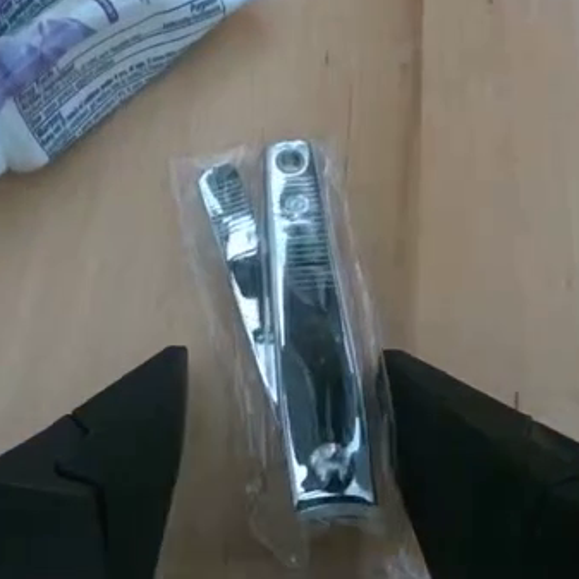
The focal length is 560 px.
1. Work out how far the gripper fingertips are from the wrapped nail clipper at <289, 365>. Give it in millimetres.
4 mm
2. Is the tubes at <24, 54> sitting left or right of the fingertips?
left
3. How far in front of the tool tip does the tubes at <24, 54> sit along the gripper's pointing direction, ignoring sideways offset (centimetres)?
2.3 cm
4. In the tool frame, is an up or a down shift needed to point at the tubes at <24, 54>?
up
